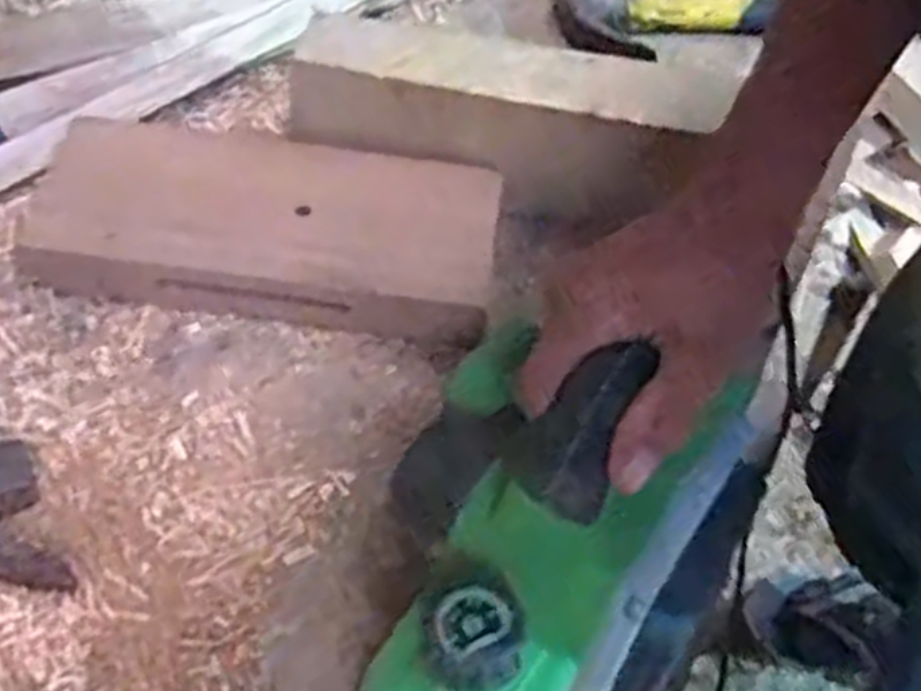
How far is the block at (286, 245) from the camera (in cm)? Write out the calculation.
Edge pixels: (32, 193), (492, 261)
True size ≈ 27.2 cm
Size in the image = sqrt((492 - 32)^2 + (261 - 193)^2) = 465 px
Focal length ≈ 1070 px
Depth = focal length * true size / size in the image = 1070 * 27.2 / 465 = 62.6 cm
